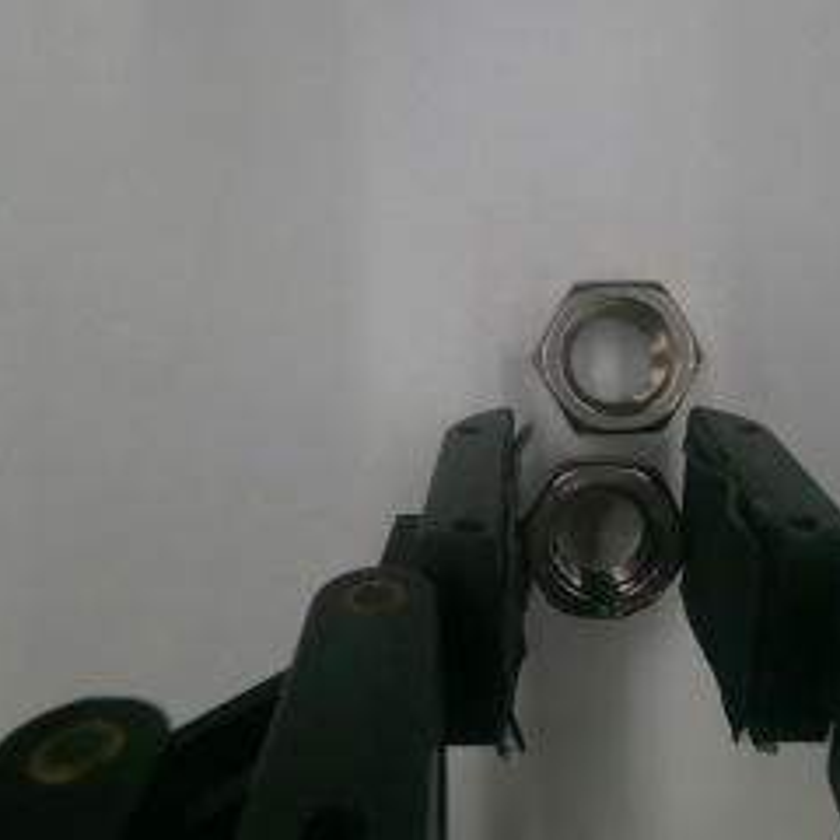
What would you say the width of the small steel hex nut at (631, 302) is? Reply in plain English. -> It's about 2.1 centimetres across.
